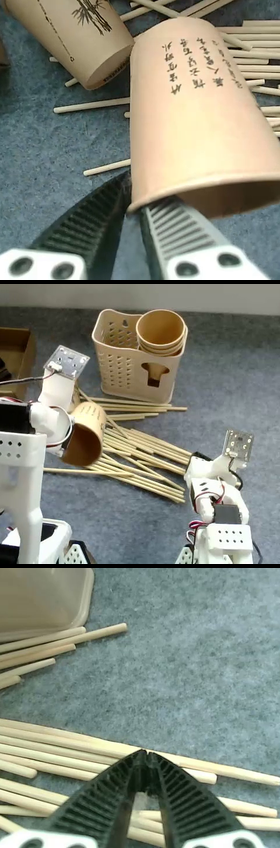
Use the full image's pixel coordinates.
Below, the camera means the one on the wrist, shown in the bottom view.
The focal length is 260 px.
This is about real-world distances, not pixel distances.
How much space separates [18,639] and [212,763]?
174mm

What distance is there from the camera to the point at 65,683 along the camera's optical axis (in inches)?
7.51

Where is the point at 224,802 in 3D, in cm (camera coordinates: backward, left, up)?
(-13.2, -4.3, -4.8)

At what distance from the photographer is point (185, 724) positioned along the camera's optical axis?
0.512 ft

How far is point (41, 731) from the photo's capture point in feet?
0.576

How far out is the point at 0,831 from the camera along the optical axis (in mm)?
163

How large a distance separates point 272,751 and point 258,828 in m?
0.040

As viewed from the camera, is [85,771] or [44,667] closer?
[85,771]

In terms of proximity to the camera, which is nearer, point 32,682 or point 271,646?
point 271,646

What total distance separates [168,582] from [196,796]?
0.549 feet

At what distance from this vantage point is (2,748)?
7.00 inches

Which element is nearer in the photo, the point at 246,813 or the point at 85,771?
the point at 246,813

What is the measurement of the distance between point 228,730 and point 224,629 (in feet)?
0.227

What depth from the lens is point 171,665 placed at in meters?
0.172

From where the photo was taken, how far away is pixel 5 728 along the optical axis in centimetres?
18.3

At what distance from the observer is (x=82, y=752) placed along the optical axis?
6.37 inches

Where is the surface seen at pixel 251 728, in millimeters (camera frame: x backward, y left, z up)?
(-145, -63, -12)

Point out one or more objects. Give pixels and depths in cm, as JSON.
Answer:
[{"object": "grey carpet", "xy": [233, 656], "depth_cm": 16.3}]
